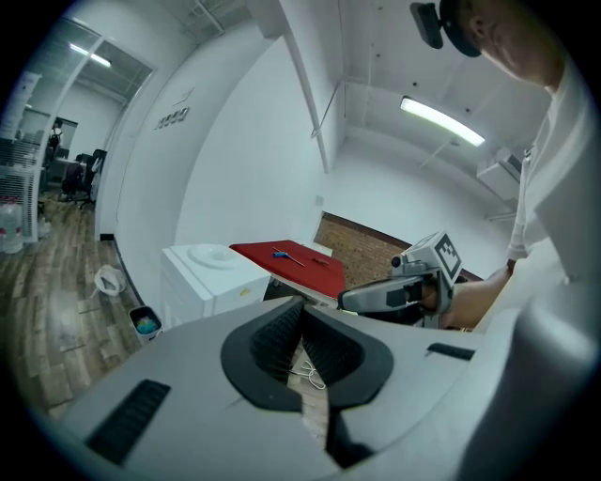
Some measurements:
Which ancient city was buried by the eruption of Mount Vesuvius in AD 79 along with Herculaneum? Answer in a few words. Pompeii
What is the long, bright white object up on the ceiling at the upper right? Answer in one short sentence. It is a ceiling light.
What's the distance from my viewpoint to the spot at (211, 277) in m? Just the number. 0.34
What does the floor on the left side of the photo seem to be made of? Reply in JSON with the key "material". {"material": "wood or wood-look planks"}
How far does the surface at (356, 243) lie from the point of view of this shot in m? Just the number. 2.79
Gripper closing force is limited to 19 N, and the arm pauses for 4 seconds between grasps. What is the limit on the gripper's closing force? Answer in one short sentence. The closing force is limited to 19 N.
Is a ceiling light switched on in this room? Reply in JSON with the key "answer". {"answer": "yes"}
